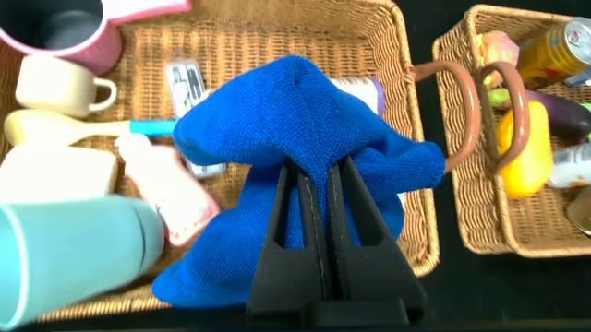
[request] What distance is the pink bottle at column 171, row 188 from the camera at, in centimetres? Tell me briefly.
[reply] The camera sees the pink bottle at column 171, row 188 at a depth of 26.5 centimetres.
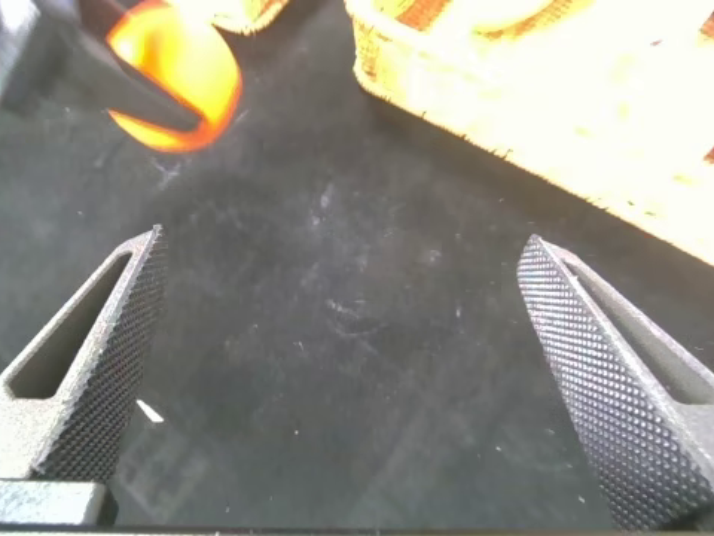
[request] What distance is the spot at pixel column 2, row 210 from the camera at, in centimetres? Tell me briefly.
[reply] The camera sees the spot at pixel column 2, row 210 at a depth of 35.1 centimetres.
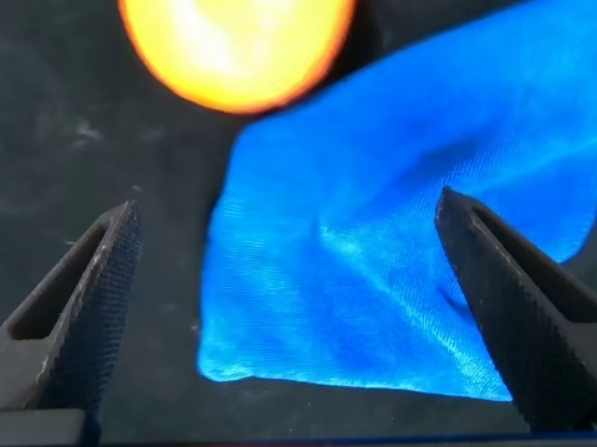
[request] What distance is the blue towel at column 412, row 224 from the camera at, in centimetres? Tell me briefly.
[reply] The camera sees the blue towel at column 412, row 224 at a depth of 15.7 centimetres.
